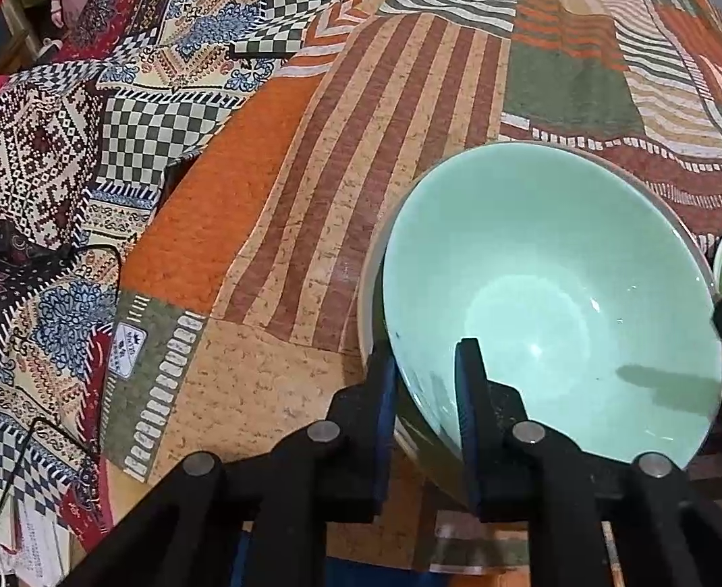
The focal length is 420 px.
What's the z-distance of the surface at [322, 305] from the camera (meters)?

0.188 m

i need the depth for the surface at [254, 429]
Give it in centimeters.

16.5 cm

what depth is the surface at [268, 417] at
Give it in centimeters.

16.7 cm

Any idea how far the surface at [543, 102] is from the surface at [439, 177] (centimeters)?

17.6 cm

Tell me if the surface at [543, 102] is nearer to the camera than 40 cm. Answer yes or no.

yes

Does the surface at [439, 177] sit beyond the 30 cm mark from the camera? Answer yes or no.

no

